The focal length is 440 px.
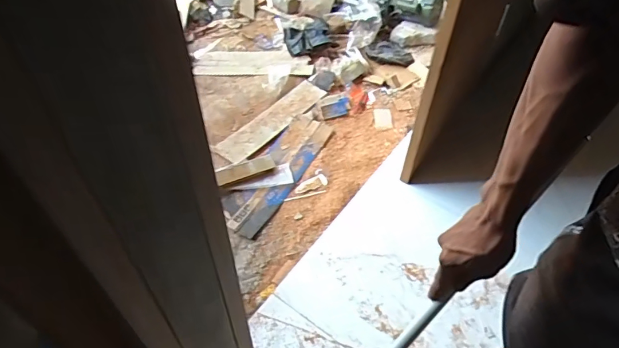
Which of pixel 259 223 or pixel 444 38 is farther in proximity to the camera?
pixel 259 223

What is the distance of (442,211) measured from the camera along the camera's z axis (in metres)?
1.44

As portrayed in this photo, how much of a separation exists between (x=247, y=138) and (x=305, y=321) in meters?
0.76

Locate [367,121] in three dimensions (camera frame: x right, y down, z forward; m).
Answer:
(0.237, -0.215, 1.802)

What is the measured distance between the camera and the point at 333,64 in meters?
1.93

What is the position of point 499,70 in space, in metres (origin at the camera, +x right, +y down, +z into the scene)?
(0.697, -0.381, 1.626)

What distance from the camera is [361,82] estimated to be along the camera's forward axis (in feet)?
6.33

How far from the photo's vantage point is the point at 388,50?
78.46 inches

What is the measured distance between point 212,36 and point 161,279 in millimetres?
1856

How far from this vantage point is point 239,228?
1451 millimetres

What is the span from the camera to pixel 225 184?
1523 millimetres

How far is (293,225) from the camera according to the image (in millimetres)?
1485

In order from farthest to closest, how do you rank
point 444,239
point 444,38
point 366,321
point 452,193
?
point 452,193 > point 366,321 > point 444,38 > point 444,239

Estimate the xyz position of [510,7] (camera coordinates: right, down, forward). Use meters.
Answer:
(0.675, -0.560, 1.482)

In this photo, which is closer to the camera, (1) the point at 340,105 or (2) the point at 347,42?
(1) the point at 340,105

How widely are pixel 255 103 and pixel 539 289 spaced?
1393 mm

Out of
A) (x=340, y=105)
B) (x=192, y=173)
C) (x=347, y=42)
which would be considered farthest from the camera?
(x=347, y=42)

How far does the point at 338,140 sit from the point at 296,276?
62.4 cm

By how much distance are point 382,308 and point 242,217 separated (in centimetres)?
54.2

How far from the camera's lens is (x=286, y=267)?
138.6 cm

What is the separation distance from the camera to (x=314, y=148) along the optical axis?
1694 millimetres

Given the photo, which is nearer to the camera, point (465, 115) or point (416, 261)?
point (416, 261)

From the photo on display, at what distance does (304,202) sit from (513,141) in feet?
3.61
